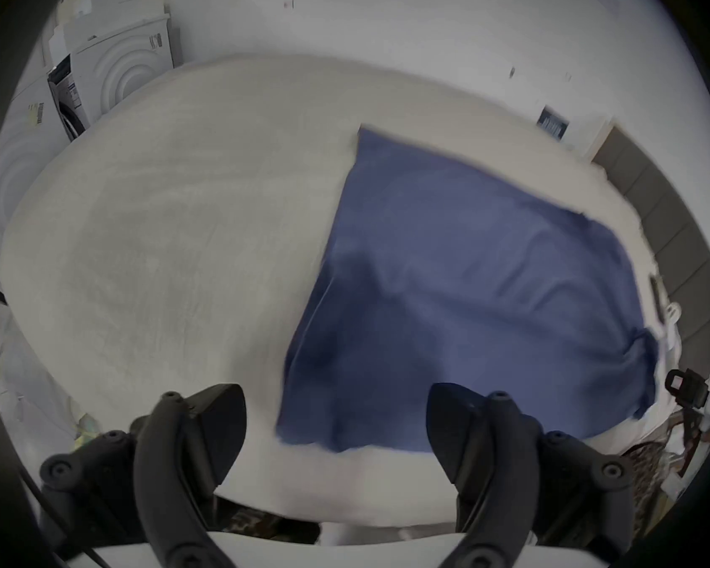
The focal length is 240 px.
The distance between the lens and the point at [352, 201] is 22 cm.
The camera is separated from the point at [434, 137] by 33 cm.
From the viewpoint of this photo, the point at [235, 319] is 15 cm away.
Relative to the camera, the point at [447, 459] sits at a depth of 7 cm.
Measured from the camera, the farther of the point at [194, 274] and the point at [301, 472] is the point at [194, 274].
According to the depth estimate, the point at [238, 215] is 19 cm from the camera.
